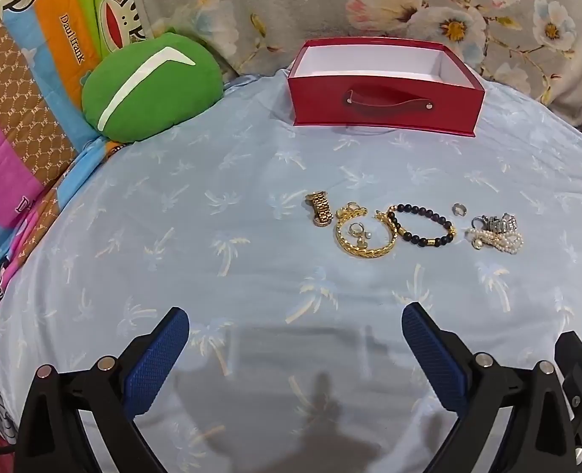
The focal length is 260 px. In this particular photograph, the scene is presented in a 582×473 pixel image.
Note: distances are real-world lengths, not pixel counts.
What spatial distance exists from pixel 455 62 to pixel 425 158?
0.290m

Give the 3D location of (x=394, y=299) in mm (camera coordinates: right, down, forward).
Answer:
(85, 52, 198)

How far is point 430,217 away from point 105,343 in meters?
0.359

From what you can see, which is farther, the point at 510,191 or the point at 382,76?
the point at 382,76

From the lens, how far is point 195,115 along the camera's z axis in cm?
53.4

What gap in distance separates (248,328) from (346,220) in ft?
0.468

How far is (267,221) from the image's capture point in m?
0.275

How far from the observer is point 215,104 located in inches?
20.96

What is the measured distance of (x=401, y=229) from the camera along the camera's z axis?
0.239 metres

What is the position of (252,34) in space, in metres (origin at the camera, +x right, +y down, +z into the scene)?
(-0.097, -0.499, 0.500)

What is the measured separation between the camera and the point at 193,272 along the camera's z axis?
242 mm

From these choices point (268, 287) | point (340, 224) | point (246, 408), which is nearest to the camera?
point (246, 408)

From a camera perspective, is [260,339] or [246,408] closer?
[246,408]

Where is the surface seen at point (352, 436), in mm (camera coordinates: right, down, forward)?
(41, 135, 134)

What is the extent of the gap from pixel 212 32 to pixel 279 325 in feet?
2.220

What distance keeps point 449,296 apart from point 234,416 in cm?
19.7

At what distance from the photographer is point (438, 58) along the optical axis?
427 millimetres

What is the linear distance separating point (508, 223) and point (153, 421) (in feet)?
1.287

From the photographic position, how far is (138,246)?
0.901ft

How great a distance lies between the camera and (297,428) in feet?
0.470

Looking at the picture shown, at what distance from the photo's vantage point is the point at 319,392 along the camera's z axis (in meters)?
0.160

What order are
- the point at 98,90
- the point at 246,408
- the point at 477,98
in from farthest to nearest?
the point at 98,90
the point at 477,98
the point at 246,408

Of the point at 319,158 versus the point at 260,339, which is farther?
the point at 319,158
